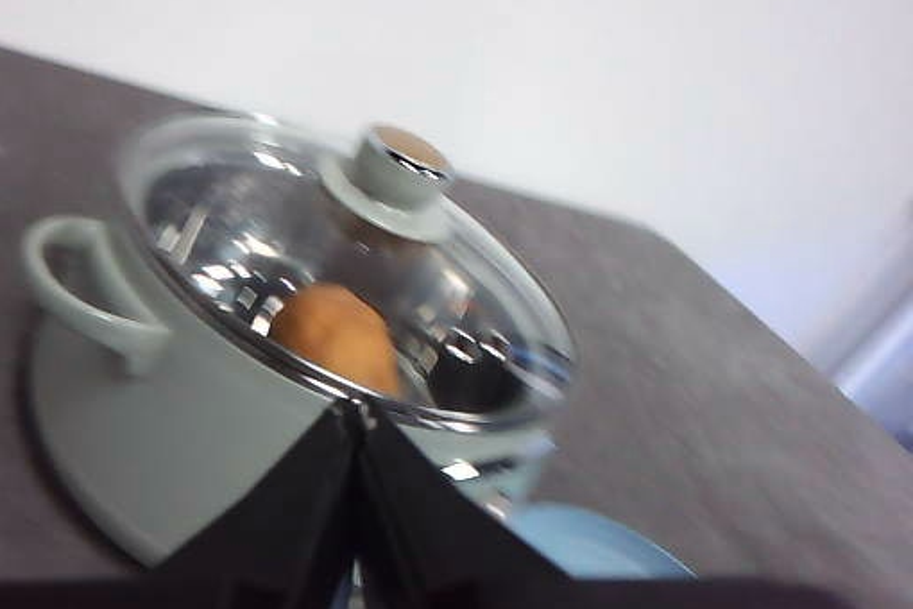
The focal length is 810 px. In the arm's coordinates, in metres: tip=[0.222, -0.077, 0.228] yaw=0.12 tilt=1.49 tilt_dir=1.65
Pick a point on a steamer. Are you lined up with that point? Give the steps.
Steamer: pixel (217, 403)
Spot straight below the gripper: below the picture
Offset right in the picture ~ -0.005 m
Offset up in the picture ~ 0.135 m
Picture right, in the arm's axes = (cos(yaw), sin(yaw)) = (cos(0.12), sin(0.12)) = (0.993, 0.120)
Picture up, in the arm's axes = (-sin(yaw), cos(yaw)) = (-0.120, 0.993)
Move = offset right * picture right + offset up * picture up = -0.005 * (0.993, 0.120) + 0.135 * (-0.120, 0.993) = (-0.021, 0.133) m
Goal = tip + move = (0.222, -0.077) + (-0.021, 0.133) = (0.201, 0.056) m
Distance to move = sqrt((-0.021)**2 + 0.133**2) = 0.135 m
Lined up (within 0.02 m)? 0.135 >= 0.02, so no
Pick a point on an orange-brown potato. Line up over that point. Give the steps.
Orange-brown potato: pixel (337, 337)
Spot straight below the gripper: below the picture
Offset right in the picture ~ 0.041 m
Offset up in the picture ~ 0.214 m
Picture right, in the arm's axes = (cos(yaw), sin(yaw)) = (cos(0.12), sin(0.12)) = (0.993, 0.120)
Picture up, in the arm's axes = (-sin(yaw), cos(yaw)) = (-0.120, 0.993)
Move = offset right * picture right + offset up * picture up = 0.041 * (0.993, 0.120) + 0.214 * (-0.120, 0.993) = (0.015, 0.217) m
Goal = tip + move = (0.222, -0.077) + (0.015, 0.217) = (0.237, 0.140) m
Distance to move = sqrt(0.015**2 + 0.217**2) = 0.218 m
Already lined up (within 0.02 m)? 0.218 >= 0.02, so no
